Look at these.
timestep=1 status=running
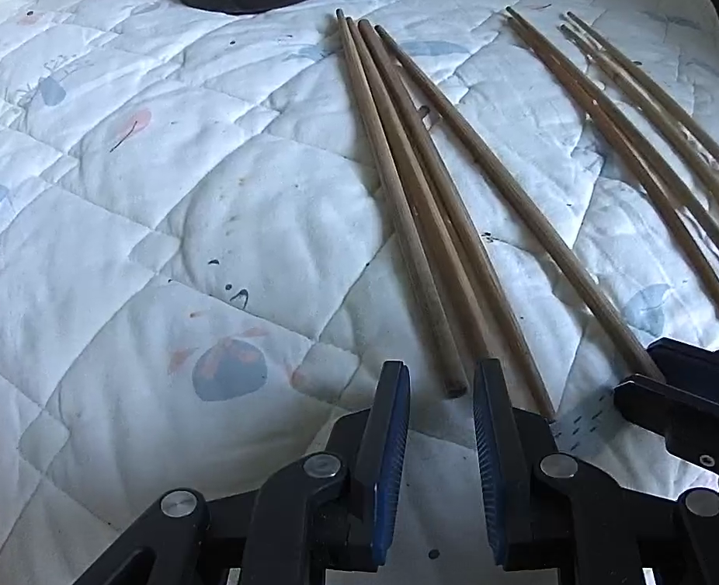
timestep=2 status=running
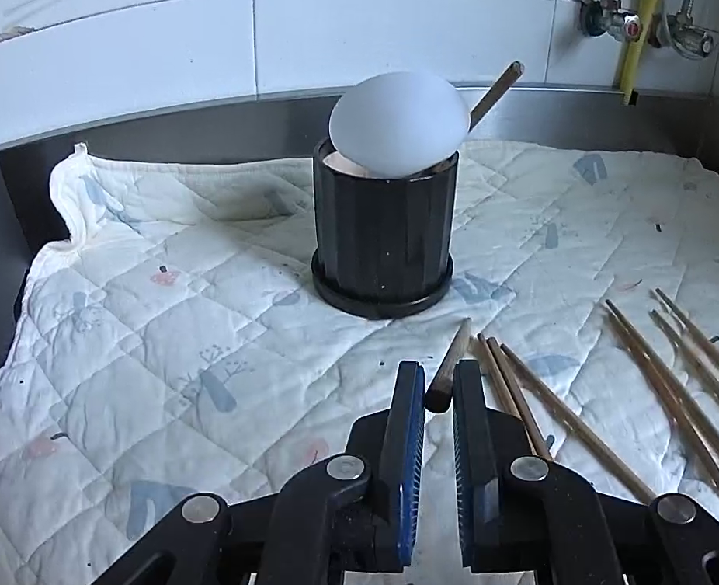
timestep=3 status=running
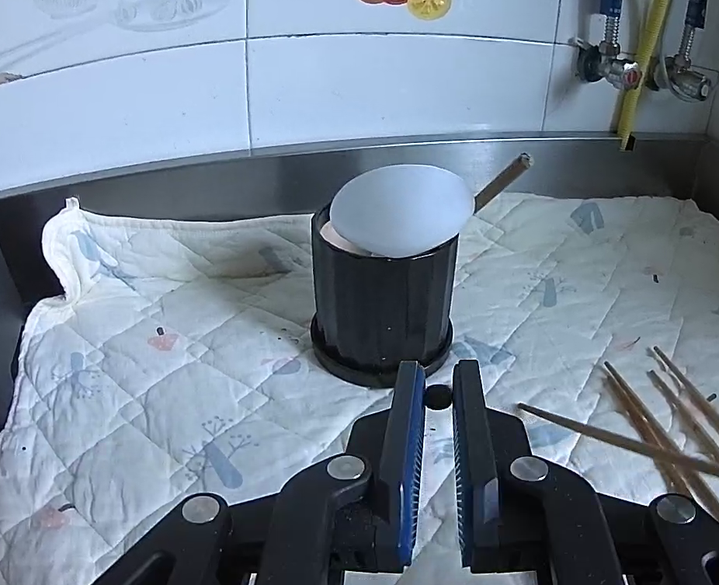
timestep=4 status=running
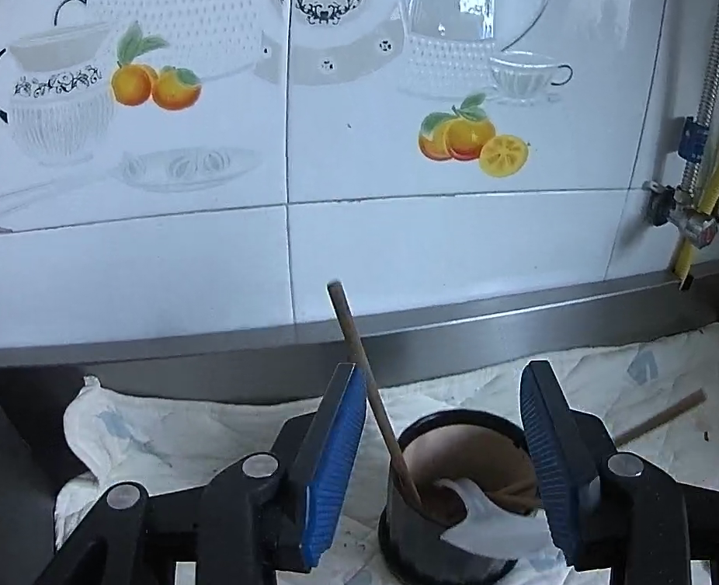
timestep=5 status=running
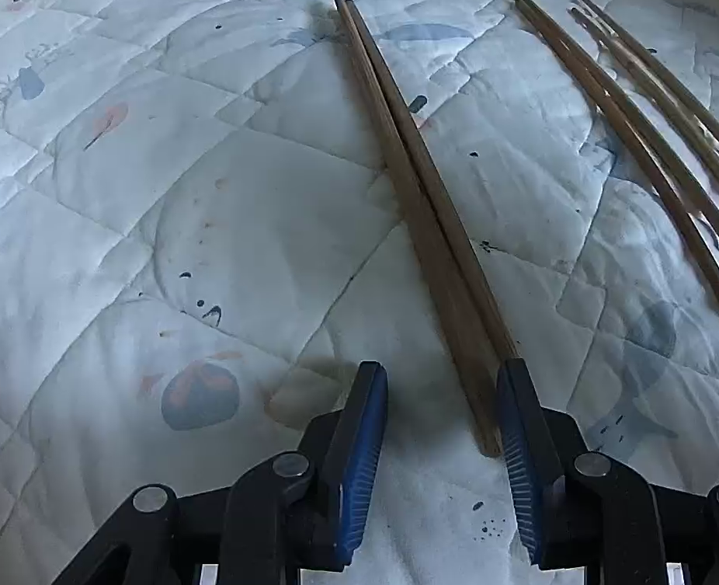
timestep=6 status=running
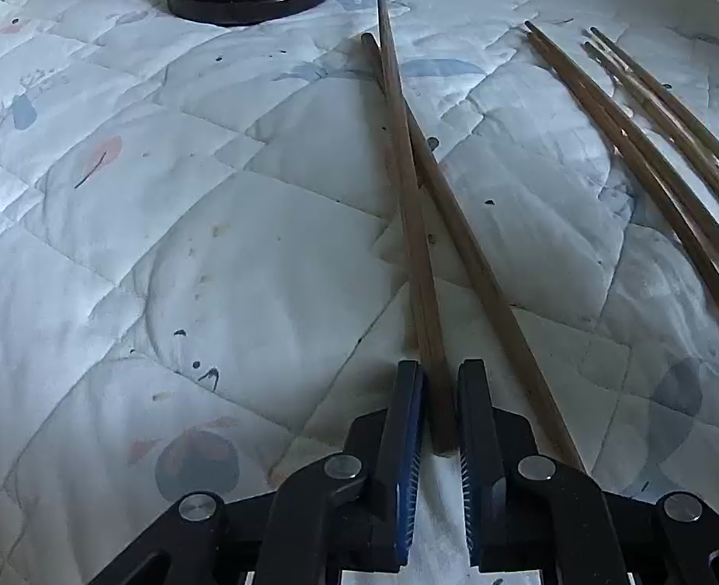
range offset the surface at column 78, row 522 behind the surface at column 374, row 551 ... 3.2 cm.
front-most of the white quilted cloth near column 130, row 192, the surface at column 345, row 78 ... The white quilted cloth near column 130, row 192.
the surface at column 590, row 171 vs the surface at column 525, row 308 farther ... The surface at column 590, row 171.
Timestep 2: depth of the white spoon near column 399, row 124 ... 22.8 cm.
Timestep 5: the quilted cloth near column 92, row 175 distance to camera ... 16.6 cm.
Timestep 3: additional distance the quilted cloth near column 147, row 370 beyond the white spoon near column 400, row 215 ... 13.2 cm.
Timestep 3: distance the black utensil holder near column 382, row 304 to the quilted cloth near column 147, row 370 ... 20.3 cm.
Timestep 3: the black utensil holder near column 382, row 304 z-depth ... 32.0 cm.
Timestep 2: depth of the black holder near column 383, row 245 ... 32.7 cm.
